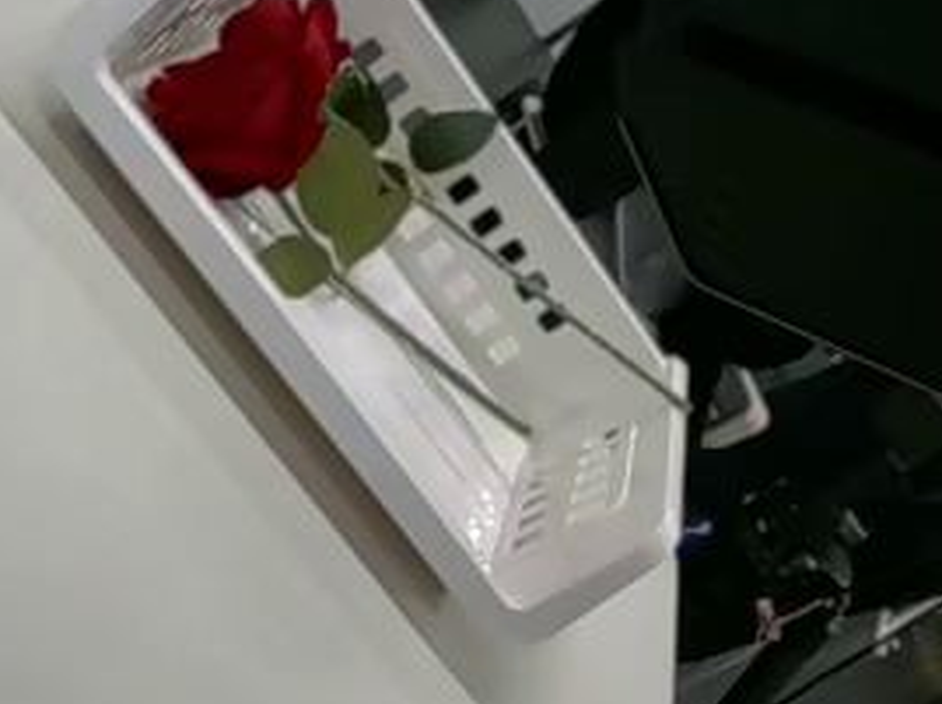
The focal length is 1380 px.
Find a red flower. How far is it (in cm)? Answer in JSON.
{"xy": [267, 78], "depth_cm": 65.4}
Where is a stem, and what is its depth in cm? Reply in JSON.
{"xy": [502, 264], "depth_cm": 86.2}
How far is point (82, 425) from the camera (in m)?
0.525
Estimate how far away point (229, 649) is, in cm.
53.1
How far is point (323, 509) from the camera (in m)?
0.653
